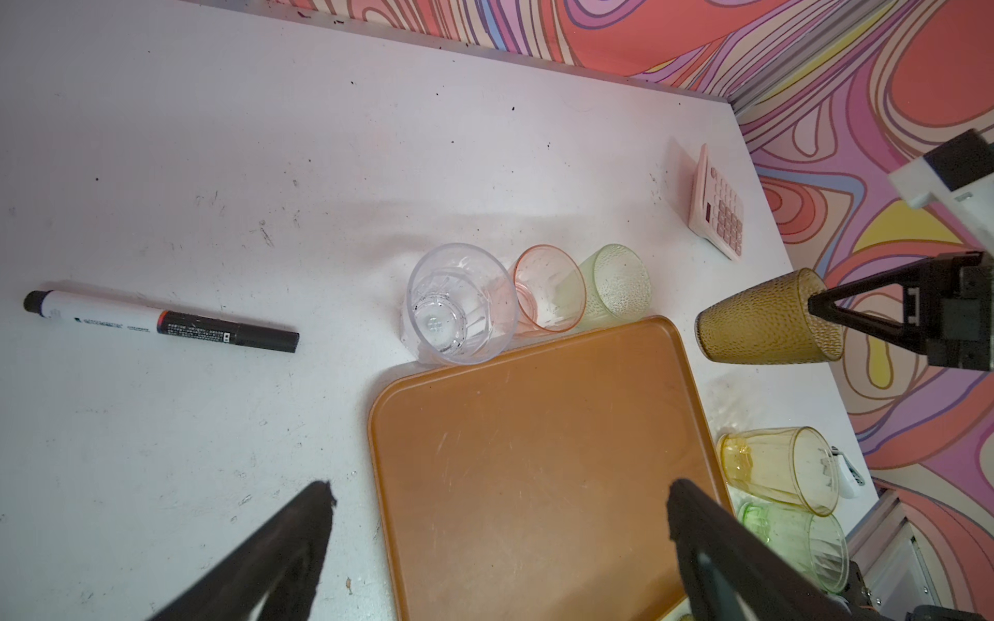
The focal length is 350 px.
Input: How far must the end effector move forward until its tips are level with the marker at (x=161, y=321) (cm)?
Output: Approx. 14.4 cm
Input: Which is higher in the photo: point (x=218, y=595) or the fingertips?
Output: The fingertips
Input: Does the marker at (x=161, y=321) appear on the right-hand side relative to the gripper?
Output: No
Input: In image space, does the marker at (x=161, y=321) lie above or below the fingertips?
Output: Above
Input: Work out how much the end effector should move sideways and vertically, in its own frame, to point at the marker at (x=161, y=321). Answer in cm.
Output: Left 22.2 cm / down 2.4 cm
